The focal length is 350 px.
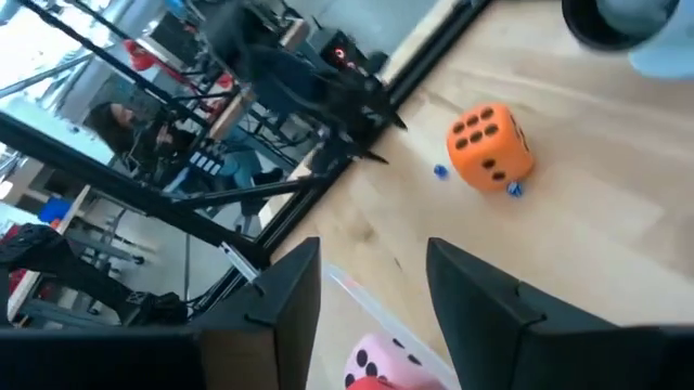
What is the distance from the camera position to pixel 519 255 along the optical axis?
0.399 meters

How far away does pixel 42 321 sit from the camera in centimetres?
325.6

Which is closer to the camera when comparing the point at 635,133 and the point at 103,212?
the point at 635,133

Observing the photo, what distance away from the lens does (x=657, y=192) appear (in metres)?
0.336

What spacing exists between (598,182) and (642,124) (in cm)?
7.9

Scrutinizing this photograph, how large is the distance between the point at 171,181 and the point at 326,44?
1.414m

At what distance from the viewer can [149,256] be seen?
4493 millimetres

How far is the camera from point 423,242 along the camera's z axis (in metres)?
0.506

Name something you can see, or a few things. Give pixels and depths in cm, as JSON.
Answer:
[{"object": "orange die", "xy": [490, 148], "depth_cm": 41.0}]

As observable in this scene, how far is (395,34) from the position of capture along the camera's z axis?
2.985m

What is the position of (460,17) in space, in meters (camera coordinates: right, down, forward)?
(0.232, -0.355, 0.708)

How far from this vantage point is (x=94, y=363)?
0.115 ft

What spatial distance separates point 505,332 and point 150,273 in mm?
4752

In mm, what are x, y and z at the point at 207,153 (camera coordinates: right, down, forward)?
(-801, -232, 2040)

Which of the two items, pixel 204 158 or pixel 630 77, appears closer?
pixel 630 77

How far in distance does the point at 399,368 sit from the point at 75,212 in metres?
5.637

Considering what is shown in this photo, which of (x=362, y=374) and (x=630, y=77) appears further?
(x=630, y=77)

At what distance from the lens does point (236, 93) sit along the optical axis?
6.326ft
